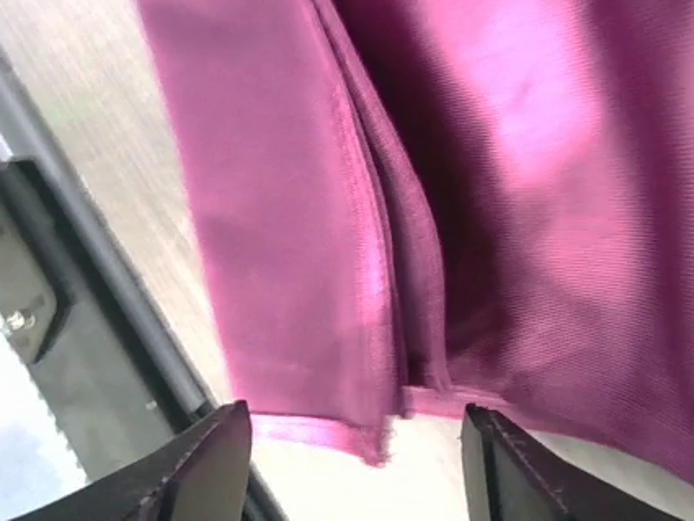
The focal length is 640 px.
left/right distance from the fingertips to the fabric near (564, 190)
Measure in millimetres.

About 42 mm right, I think.

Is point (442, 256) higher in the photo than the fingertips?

Yes.

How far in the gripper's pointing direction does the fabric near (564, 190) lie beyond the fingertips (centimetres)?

It's 2.3 cm.

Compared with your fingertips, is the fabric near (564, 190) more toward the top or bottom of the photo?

The fabric near (564, 190) is closer to the top edge than the fingertips.

